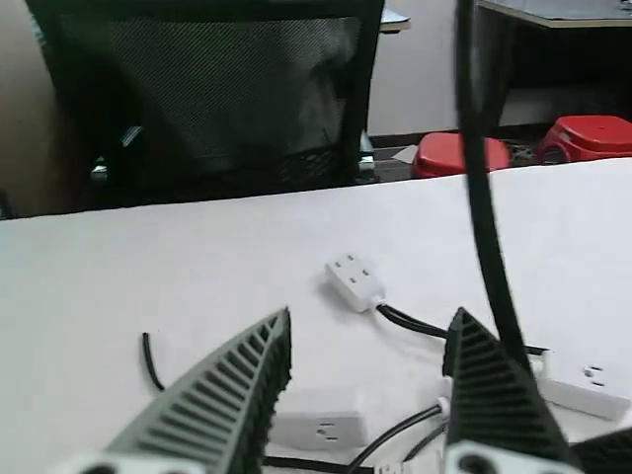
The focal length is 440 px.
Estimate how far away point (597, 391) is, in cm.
25.5
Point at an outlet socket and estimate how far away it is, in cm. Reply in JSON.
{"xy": [355, 281], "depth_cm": 34.1}
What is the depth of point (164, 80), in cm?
62.7
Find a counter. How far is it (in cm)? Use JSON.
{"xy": [198, 257], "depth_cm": 40.2}
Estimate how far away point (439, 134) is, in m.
1.474
